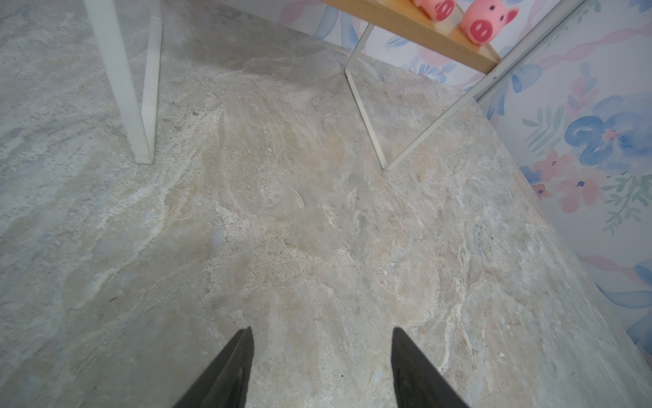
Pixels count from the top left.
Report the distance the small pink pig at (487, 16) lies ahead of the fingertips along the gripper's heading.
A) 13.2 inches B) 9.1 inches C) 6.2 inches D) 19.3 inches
C) 6.2 inches
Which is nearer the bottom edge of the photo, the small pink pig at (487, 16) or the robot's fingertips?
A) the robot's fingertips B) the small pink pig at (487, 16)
A) the robot's fingertips
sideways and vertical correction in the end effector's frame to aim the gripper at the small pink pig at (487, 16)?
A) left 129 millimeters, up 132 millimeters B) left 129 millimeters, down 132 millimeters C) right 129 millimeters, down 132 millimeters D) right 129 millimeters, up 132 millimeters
D) right 129 millimeters, up 132 millimeters
